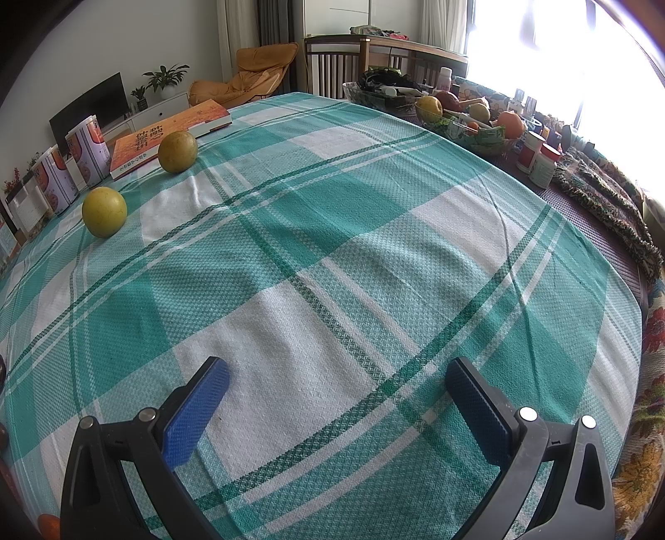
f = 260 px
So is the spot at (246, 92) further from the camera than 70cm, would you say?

yes

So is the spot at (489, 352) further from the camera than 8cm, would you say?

yes

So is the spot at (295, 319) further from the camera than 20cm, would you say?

no

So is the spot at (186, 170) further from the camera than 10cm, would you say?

yes

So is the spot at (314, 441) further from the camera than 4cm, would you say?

yes

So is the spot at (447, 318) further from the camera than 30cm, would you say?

no

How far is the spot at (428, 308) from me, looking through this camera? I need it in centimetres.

12.8cm

